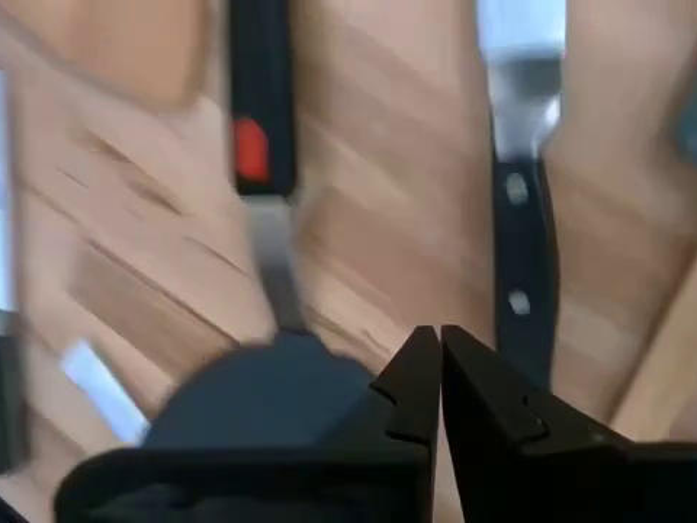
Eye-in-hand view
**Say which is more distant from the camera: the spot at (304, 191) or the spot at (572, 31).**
The spot at (304, 191) is further.

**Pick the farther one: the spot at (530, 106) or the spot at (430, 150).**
The farther one is the spot at (430, 150).

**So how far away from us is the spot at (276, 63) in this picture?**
Somewhere near 16.1 cm.

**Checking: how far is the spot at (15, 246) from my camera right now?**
Somewhere near 26.7 cm.

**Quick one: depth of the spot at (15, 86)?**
I'd estimate 23.8 cm.

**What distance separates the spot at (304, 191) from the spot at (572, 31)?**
About 10.7 cm.

